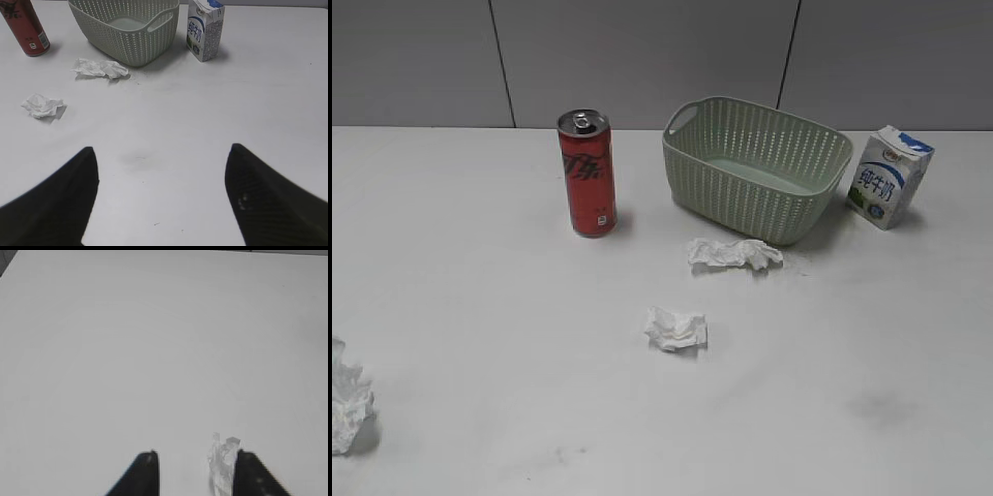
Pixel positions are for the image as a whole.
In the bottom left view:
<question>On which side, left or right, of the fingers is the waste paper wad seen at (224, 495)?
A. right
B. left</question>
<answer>A.</answer>
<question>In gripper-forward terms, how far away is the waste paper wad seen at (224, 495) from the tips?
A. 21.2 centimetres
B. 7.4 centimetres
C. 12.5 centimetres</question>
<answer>A.</answer>
